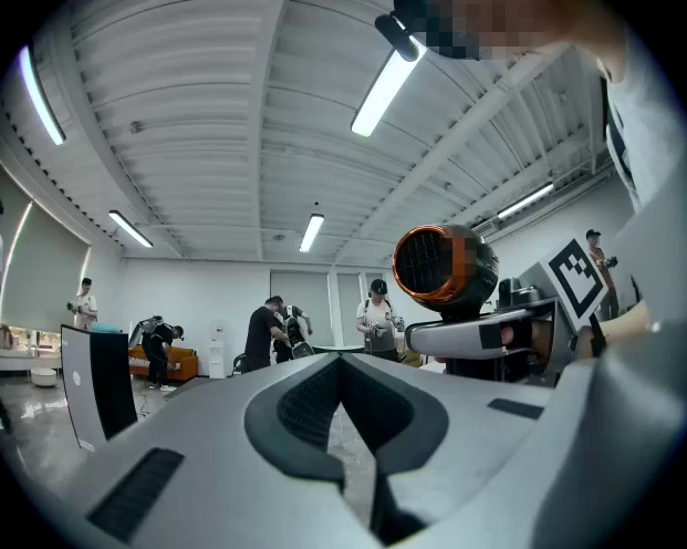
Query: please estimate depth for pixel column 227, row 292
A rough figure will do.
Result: 342 centimeters
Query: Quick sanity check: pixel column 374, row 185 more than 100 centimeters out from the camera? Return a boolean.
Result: True
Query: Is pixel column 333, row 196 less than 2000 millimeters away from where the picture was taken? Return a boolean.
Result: False
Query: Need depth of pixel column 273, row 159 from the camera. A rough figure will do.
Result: 160 centimeters
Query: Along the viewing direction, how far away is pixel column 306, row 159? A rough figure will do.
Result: 168 centimeters
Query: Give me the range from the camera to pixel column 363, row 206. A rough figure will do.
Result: 266 centimeters
